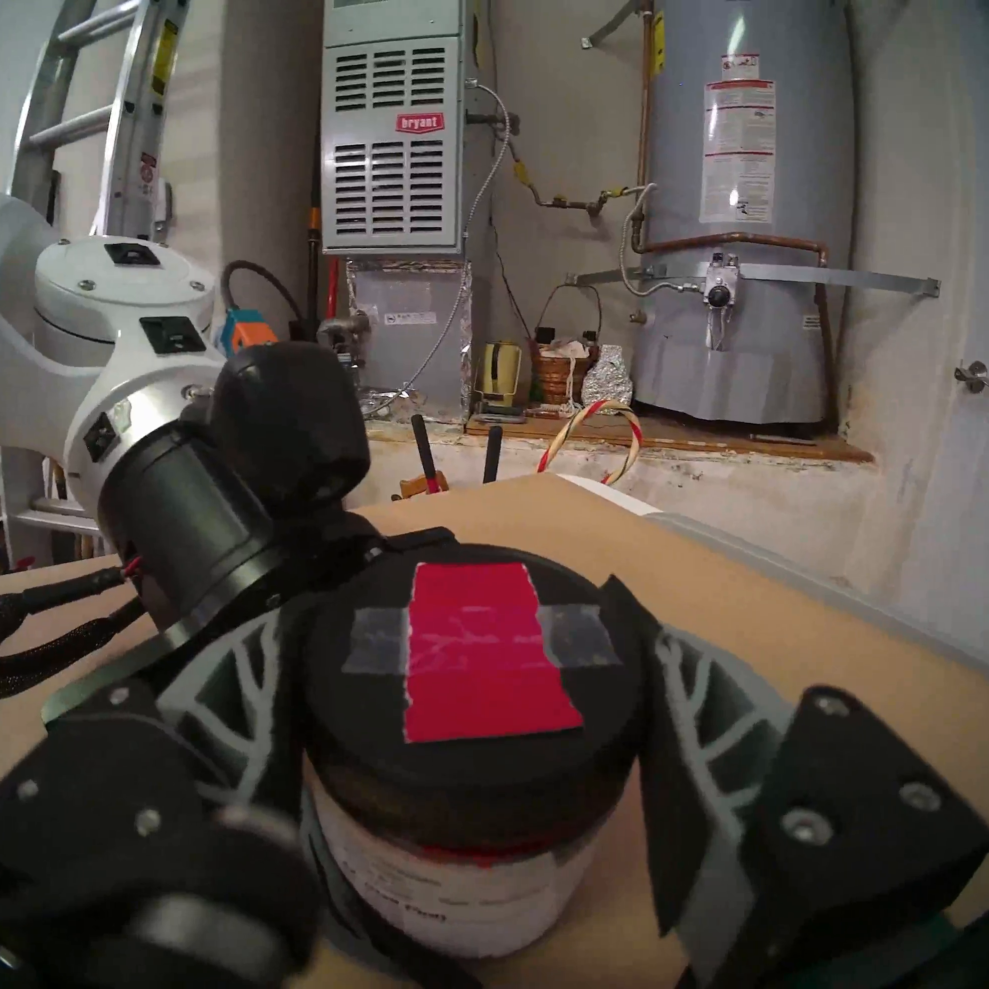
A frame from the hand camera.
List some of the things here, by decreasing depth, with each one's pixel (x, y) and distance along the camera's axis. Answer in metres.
wicker basket: [552, 374]; 1.509 m
foil wrapped object: [609, 379]; 1.496 m
foil wrapped object: [420, 345]; 1.394 m
gray water heater: [752, 122]; 1.078 m
aluminum ladder: [133, 123]; 0.847 m

